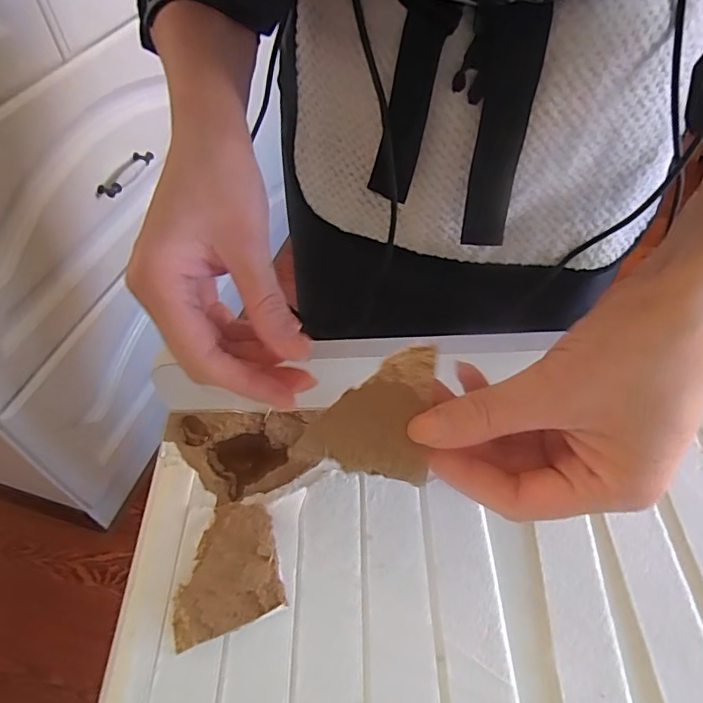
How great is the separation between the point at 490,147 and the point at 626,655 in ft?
0.956

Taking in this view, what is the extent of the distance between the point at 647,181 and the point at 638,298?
0.262 m

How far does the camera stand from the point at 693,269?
0.583 ft

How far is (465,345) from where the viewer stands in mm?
284

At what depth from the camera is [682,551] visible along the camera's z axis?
25.7 centimetres

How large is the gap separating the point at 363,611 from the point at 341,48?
352mm

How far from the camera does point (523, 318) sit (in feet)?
1.537

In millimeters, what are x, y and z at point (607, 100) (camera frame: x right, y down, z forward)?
(166, -163, 335)

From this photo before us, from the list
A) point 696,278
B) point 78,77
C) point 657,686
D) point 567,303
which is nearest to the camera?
point 696,278

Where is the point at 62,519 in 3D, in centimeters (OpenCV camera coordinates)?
(-58.8, 34.3, 108.4)

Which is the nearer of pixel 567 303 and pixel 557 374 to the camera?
pixel 557 374

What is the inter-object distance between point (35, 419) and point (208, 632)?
2.262 feet

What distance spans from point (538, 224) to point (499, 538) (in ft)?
0.832

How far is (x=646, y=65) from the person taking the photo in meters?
0.325

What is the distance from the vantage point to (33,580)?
1.039m

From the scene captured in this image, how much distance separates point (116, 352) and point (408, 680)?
845 millimetres

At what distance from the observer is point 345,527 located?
0.270m

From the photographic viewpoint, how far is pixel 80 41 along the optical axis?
28.60 inches

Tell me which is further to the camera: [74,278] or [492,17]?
[74,278]

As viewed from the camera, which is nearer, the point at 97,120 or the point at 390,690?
the point at 390,690

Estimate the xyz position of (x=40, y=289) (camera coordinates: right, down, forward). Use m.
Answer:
(-0.441, -0.087, 0.749)

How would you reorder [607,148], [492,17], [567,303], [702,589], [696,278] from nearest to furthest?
[696,278]
[702,589]
[492,17]
[607,148]
[567,303]

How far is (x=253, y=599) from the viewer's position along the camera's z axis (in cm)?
24.6
